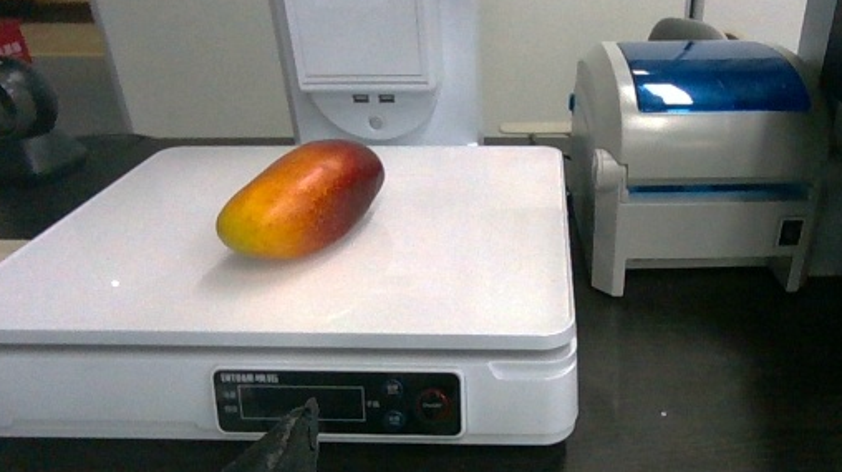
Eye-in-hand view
Q1. How wide is the mango from the gripper's point of view?
A1. around 5.9 cm

